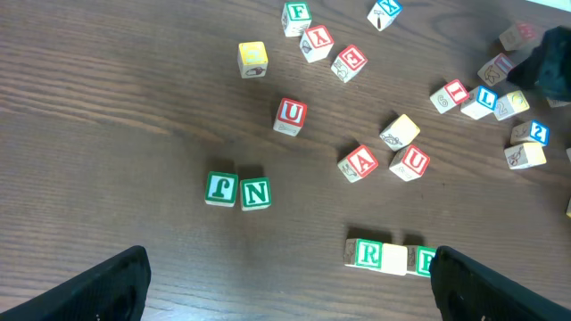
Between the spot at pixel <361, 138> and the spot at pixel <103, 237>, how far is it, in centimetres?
around 31.2 centimetres
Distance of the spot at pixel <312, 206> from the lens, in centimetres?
around 33.8 centimetres
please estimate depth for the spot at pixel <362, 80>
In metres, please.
around 0.400 metres
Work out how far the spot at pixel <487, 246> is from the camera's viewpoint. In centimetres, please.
around 37.1 centimetres
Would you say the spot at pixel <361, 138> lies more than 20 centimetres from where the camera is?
yes
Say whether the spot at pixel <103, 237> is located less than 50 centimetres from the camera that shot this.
yes
